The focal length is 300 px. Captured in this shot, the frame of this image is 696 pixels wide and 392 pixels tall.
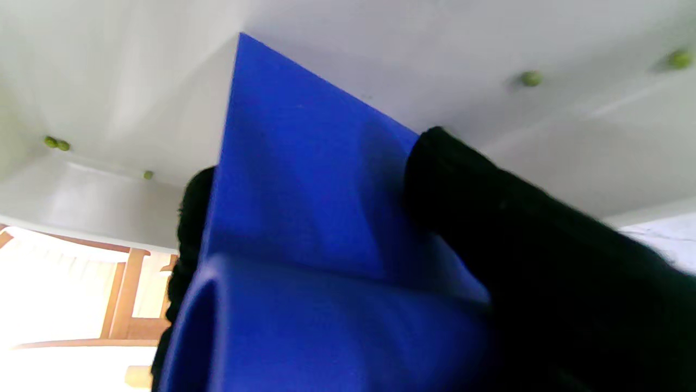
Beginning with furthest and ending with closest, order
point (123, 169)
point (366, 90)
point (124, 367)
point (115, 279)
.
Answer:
point (115, 279), point (124, 367), point (123, 169), point (366, 90)

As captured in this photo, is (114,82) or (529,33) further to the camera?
(114,82)

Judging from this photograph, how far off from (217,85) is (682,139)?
16.3 centimetres

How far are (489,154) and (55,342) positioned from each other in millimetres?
435

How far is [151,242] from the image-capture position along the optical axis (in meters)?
0.183

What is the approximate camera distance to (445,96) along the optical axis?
0.365 ft

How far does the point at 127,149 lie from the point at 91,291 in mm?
291

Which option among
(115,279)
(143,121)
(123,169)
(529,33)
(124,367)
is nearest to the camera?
(529,33)

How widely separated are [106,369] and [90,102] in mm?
320

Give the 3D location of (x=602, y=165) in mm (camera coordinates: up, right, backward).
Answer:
(13, 103, -115)

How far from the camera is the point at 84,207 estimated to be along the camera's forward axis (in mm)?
167

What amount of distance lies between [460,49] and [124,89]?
0.125m

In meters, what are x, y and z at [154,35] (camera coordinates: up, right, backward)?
(0.052, -0.059, -0.094)

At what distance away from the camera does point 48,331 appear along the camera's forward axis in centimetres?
30.5

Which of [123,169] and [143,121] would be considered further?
[123,169]

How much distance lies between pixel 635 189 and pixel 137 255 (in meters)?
0.472

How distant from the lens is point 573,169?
0.123 meters

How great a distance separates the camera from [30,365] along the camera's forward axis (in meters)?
0.284

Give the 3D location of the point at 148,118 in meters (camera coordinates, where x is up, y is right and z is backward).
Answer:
(0.035, -0.086, -0.131)

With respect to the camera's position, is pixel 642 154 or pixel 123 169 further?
pixel 123 169

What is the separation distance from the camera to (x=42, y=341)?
29.8cm

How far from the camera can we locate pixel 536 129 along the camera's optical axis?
0.405ft

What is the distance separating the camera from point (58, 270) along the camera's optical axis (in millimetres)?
336
